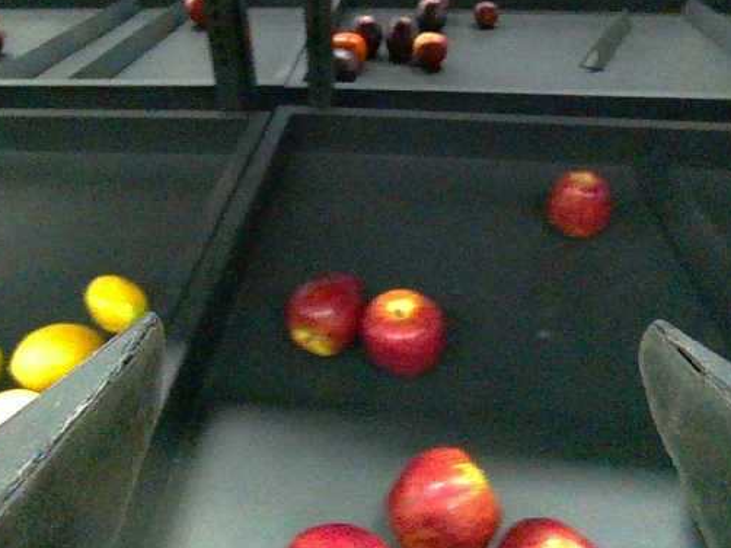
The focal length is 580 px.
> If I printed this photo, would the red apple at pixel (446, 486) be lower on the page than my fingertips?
Yes.
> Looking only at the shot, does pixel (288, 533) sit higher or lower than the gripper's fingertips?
Lower.
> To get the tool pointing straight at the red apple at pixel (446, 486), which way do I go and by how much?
Right 6 cm; down 33 cm.
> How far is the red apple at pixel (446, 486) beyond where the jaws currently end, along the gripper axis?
19 cm.
